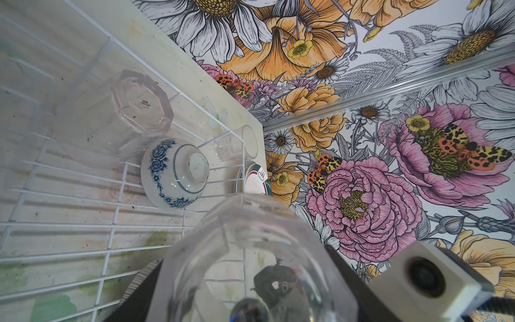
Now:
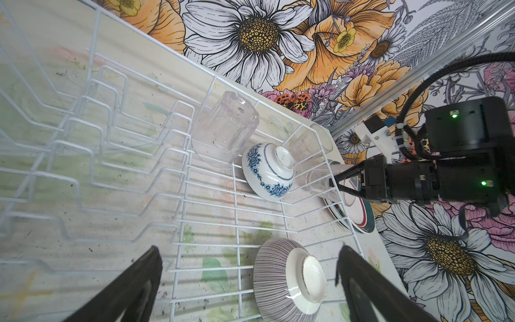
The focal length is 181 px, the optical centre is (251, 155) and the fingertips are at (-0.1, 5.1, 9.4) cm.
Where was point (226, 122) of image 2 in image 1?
[114, 119]
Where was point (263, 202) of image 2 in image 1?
[161, 209]
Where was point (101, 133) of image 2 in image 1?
out of view
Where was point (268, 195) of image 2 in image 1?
[167, 207]
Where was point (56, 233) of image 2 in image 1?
out of view
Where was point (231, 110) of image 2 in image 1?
[128, 103]
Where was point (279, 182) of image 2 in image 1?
[184, 196]
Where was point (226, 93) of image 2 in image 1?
[125, 72]
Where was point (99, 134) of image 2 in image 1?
out of view
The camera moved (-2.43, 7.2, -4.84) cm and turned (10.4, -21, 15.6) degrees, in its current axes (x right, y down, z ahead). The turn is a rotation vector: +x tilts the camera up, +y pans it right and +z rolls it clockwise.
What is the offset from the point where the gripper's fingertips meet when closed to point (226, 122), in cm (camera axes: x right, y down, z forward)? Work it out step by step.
In image 1: (114, 119)
Lens distortion: small
Corrected for the turn = (114, 119) rotated by (-10.4, 21, -15.6) degrees = (199, 179)
Disparity in y = 179 - 122 = 57 px
Pixels from centre = 179 - 155 = 24 px
Depth = (focal length * move down - pixels from centre * move ahead) / disparity = (181 * 7.2 - 24 * (-4.84)) / 57 = (1303.2 - (-116.16)) / 57 = 1419.36 / 57 = 24.9 cm
Right of the camera ~ -3.4 cm
Down from the camera ~ -4.1 cm
Offset = (right, down, depth) - fingertips = (-3.4, -4.1, 24.9) - (-0.1, 5.1, 9.4) = (-3.3, -9.2, 15.5) cm
Would closing now pinch that exact spot? no
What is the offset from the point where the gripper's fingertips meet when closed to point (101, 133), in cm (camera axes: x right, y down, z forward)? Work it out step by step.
In image 1: out of view, so can't triangulate
Depth ~ 23.7 cm
Right of the camera ~ -19.6 cm
Down from the camera ~ -2.6 cm
Offset = (right, down, depth) - fingertips = (-19.6, -2.6, 23.7) - (-0.1, 5.1, 9.4) = (-19.5, -7.7, 14.3) cm
Would closing now pinch that exact spot? no
